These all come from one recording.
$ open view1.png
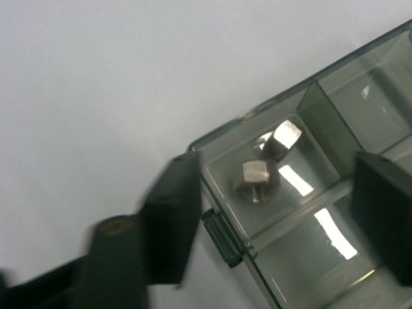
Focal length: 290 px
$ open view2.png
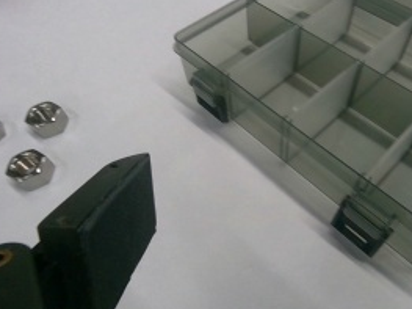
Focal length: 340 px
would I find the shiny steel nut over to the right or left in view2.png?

left

